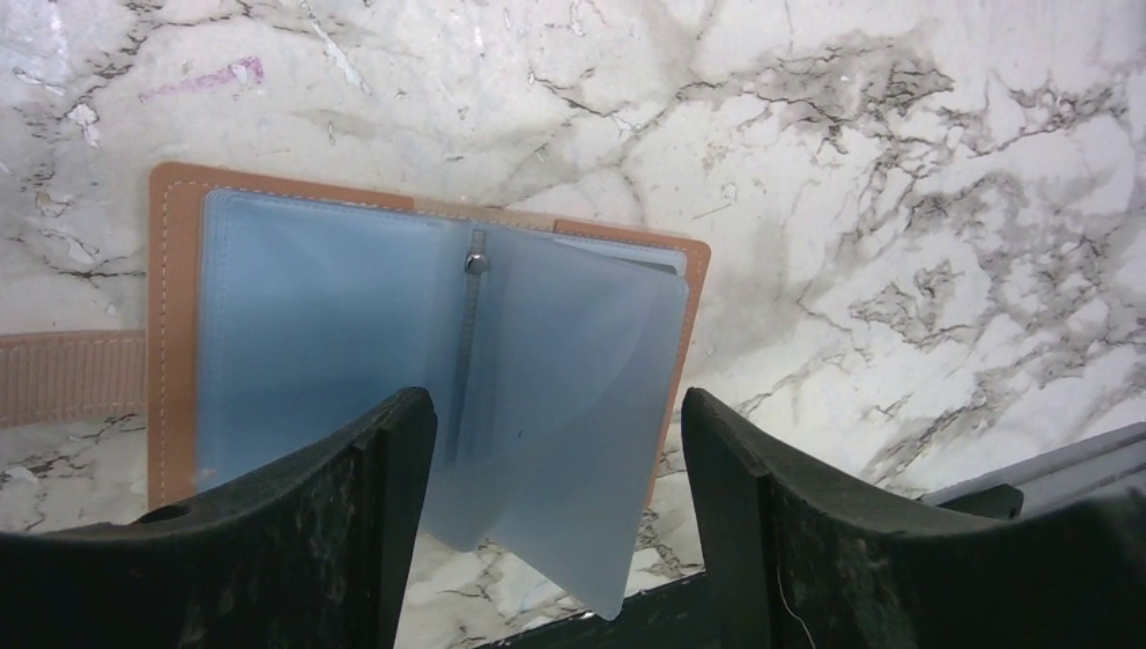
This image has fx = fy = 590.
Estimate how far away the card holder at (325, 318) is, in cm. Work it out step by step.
Physical size ≈ 11.6 cm
Edge pixels: (197, 369), (658, 436)
Size in the image = √((658 - 197)² + (436 - 369)²) = 466 px
Distance = focal length × physical size / size in the image = 590 × 11.6 / 466 = 14.7 cm
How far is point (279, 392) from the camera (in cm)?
15.4
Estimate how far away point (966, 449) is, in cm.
32.7
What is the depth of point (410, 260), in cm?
15.4
